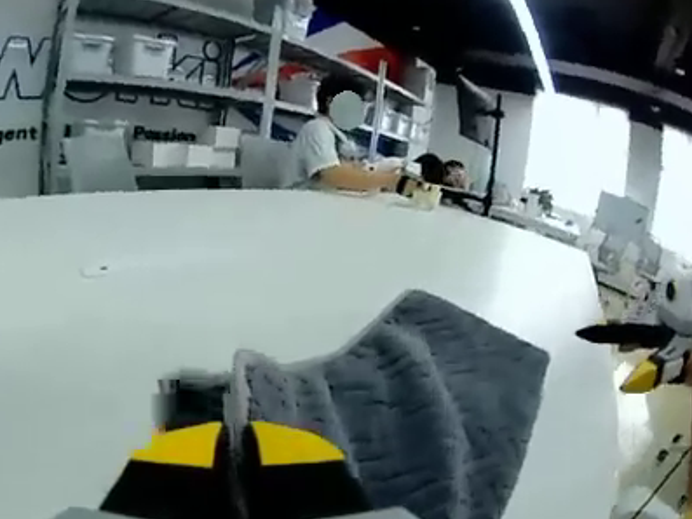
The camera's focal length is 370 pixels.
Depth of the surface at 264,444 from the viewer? 0.103 meters
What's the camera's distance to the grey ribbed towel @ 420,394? 0.250 meters
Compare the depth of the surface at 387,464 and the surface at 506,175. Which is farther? the surface at 506,175
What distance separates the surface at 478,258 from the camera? 0.892 meters
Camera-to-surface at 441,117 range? 5.200 meters
